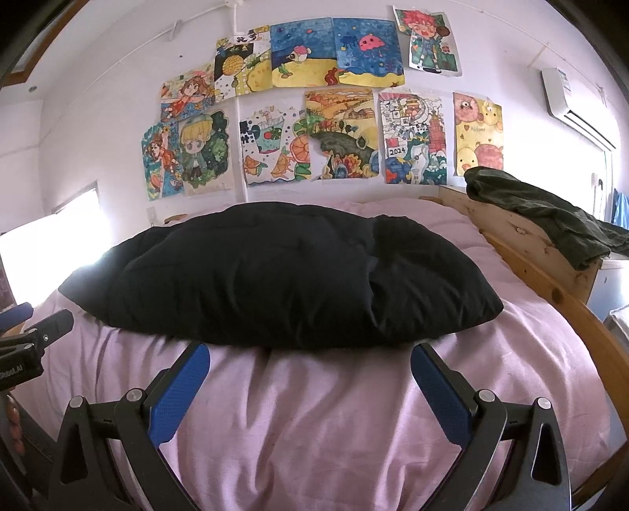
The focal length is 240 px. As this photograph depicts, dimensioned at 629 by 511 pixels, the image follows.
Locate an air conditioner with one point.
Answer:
(570,101)

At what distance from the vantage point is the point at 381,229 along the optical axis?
10.67 inches

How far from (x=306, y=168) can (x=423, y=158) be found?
450mm

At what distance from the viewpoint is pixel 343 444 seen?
12.7cm

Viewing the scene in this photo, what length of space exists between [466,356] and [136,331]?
13.05 inches

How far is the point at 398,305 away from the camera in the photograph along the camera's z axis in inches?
6.35

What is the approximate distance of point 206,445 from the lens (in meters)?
0.129

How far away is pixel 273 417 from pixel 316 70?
982 mm

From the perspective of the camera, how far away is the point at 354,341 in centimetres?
17.3

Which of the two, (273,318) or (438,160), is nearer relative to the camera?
(273,318)

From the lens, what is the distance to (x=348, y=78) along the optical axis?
65.7cm

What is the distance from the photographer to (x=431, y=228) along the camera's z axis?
1.628 ft

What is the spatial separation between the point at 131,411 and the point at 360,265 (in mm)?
171

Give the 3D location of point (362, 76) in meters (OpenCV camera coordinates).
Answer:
(0.184, -0.712, 0.647)

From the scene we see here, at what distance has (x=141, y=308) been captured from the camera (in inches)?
7.54

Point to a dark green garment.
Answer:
[542,212]

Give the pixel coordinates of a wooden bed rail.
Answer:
(551, 276)

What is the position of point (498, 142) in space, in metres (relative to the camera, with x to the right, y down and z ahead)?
(0.776, -0.538, 0.666)

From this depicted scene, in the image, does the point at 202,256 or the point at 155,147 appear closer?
the point at 202,256

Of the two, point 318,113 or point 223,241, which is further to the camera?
point 318,113
